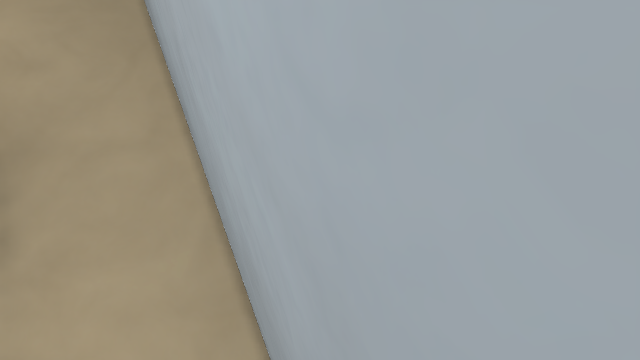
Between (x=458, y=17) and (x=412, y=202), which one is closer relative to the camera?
(x=458, y=17)

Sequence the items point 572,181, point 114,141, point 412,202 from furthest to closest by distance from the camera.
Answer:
point 114,141 → point 412,202 → point 572,181

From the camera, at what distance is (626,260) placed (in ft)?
0.195

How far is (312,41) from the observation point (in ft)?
0.477

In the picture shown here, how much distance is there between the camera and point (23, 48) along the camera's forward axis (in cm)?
175.2

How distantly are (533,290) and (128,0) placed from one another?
2361 millimetres

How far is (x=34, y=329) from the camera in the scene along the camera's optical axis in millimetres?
1204

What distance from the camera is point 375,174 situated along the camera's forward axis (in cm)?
13.1

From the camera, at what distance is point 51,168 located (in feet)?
4.849

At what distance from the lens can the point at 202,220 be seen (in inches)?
56.92

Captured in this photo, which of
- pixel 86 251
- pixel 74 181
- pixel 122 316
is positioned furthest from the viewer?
pixel 74 181

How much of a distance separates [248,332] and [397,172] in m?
1.285

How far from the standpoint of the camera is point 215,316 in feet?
4.214

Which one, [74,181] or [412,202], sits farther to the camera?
[74,181]

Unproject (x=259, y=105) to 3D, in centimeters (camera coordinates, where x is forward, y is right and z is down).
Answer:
(26.2, -4.1, -5.0)

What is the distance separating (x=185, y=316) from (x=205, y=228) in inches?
12.27

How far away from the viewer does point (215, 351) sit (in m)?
1.233

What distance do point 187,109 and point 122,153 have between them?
18.49 inches

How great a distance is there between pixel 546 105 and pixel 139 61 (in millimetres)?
2009

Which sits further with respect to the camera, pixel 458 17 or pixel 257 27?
pixel 257 27

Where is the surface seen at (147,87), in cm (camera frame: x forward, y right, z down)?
(172.5, -76.4, -41.0)

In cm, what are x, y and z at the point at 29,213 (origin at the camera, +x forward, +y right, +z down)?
(138.2, -103.1, 11.9)

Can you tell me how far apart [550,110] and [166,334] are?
1.384 m
